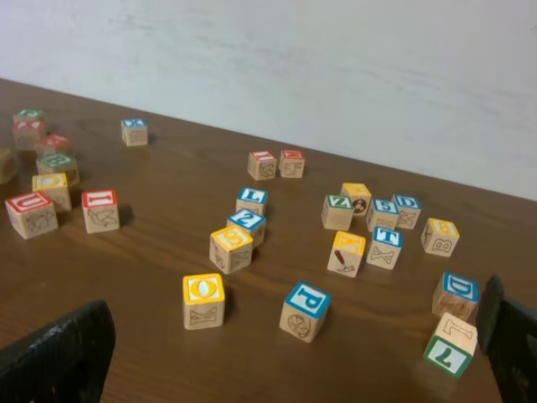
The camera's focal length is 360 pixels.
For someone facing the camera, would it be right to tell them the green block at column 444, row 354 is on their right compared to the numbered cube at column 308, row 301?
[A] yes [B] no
[B] no
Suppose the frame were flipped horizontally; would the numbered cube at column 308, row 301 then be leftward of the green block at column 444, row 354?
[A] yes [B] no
[B] no
